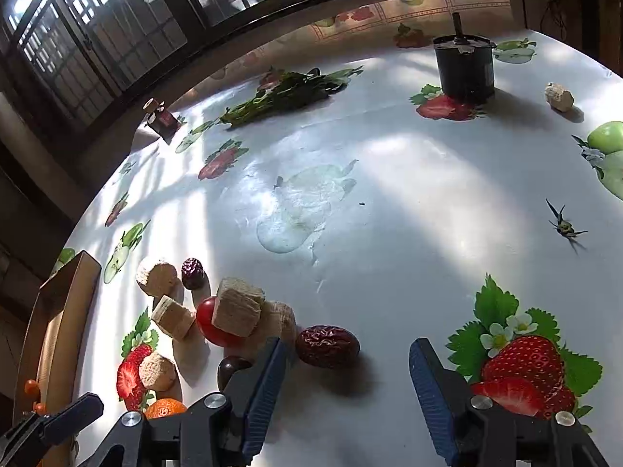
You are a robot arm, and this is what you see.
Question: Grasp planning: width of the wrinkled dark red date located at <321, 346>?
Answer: 2.1 cm.

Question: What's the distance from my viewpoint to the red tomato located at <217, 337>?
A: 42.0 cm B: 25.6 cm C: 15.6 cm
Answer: C

